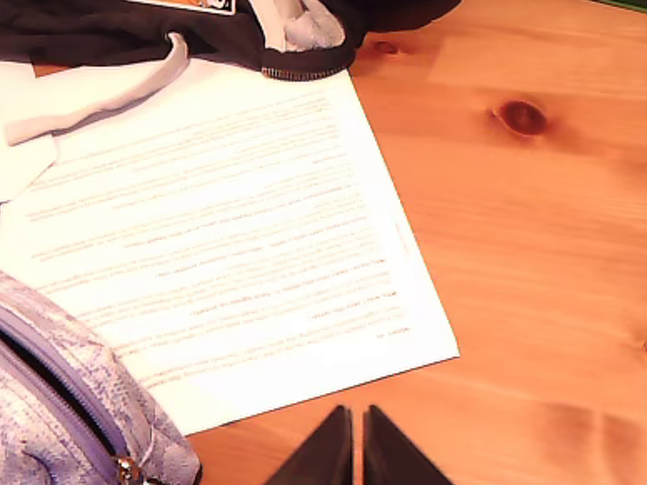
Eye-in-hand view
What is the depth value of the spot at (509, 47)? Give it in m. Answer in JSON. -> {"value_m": 0.427}
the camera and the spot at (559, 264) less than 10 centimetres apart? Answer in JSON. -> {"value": false}
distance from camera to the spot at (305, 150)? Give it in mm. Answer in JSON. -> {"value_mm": 399}
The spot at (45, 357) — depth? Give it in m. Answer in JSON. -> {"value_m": 0.248}
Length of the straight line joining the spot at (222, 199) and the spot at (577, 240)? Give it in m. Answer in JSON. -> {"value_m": 0.174}
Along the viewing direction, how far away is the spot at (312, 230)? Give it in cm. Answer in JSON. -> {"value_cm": 36.0}
